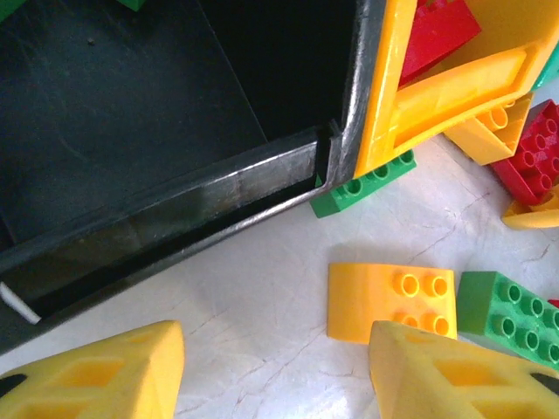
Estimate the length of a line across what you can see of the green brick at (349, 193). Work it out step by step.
True size ≈ 4.8 cm
Edge pixels: (314, 211), (414, 161)
Size in the image = √((414 − 314)² + (211 − 161)²) = 112 px
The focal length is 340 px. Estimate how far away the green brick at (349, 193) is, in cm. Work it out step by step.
Depth = focal length × true size / size in the image = 340 × 4.8 / 112 = 14.6 cm
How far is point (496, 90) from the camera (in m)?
0.158
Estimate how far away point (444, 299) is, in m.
0.146
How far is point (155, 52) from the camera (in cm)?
13.6
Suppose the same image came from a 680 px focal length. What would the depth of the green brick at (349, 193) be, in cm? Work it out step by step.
Depth = focal length × true size / size in the image = 680 × 4.8 / 112 = 29.1 cm
